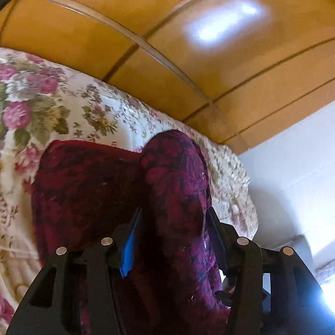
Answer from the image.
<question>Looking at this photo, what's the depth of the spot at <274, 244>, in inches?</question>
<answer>approximately 37.9 inches</answer>
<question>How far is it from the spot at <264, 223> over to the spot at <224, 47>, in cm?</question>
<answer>approximately 122.9 centimeters</answer>
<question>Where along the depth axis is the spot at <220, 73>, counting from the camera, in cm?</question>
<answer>approximately 45.9 centimeters</answer>
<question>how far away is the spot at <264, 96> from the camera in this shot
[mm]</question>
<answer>approximately 603 millimeters</answer>
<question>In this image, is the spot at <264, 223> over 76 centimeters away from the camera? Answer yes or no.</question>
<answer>yes</answer>
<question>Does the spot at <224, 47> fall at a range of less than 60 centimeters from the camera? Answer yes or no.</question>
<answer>yes</answer>
